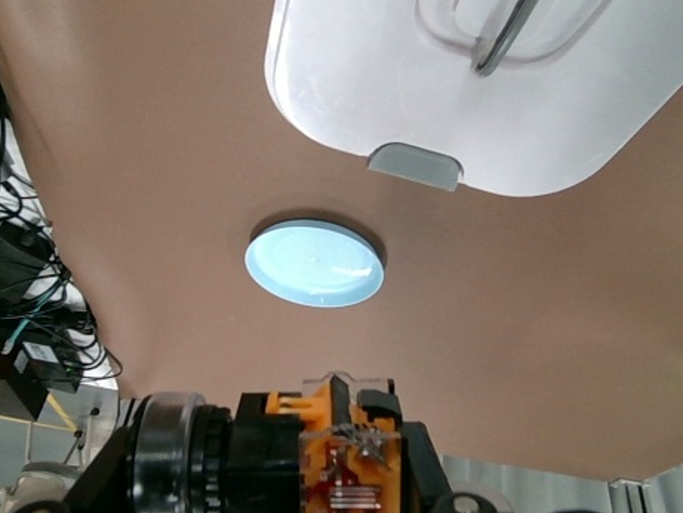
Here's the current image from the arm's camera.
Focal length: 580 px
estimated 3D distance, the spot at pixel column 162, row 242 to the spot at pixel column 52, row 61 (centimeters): 29.7
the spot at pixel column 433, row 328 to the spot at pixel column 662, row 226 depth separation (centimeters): 23.9
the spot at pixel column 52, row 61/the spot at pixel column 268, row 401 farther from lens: spot at pixel column 52, row 61
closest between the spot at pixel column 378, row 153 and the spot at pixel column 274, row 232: spot at pixel column 378, row 153
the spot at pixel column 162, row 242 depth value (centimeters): 78.7
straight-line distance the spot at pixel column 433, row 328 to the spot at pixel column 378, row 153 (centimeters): 53.5
